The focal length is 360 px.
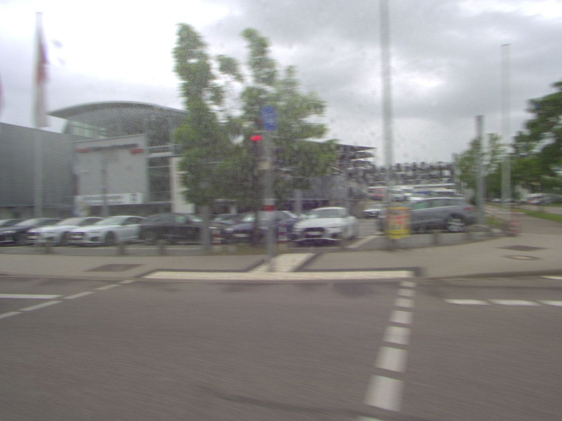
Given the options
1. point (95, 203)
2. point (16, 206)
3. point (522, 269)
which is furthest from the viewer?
point (16, 206)

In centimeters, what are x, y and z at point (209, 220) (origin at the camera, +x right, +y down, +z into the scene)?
(-267, 36, 1371)

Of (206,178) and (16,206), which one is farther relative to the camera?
(16,206)

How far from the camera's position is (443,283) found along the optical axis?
6.77 m

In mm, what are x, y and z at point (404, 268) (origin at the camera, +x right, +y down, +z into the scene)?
(2819, 1276, 8123)

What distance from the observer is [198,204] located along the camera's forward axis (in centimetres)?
1170

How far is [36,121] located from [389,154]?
13.3 m

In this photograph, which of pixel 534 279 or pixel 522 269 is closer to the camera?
pixel 534 279

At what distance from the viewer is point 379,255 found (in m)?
9.87

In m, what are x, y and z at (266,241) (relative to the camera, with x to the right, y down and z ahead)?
(-0.51, 1.05, 12.75)

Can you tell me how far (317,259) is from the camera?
31.7 ft

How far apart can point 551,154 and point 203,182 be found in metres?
18.6

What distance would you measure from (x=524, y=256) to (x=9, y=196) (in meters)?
51.9

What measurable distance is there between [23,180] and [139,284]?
47.6m

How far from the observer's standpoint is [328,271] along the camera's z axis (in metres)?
8.23

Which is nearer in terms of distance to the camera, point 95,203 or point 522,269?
point 522,269

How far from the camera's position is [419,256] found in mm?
9525

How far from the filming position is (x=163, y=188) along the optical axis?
36.2 m

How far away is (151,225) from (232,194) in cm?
698

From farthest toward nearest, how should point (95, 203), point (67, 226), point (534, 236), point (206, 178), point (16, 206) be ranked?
1. point (16, 206)
2. point (95, 203)
3. point (67, 226)
4. point (534, 236)
5. point (206, 178)

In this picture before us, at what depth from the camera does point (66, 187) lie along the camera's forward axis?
167 feet

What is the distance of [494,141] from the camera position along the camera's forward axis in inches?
1154

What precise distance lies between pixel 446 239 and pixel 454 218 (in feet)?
10.9
